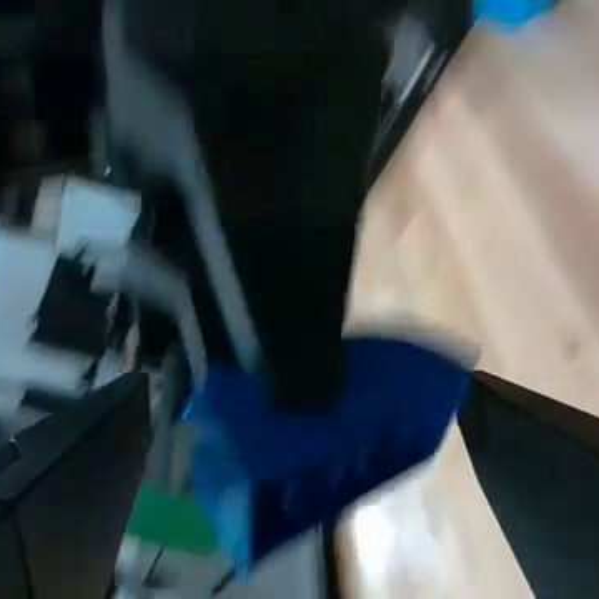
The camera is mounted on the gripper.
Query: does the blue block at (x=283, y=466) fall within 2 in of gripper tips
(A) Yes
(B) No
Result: (A) Yes
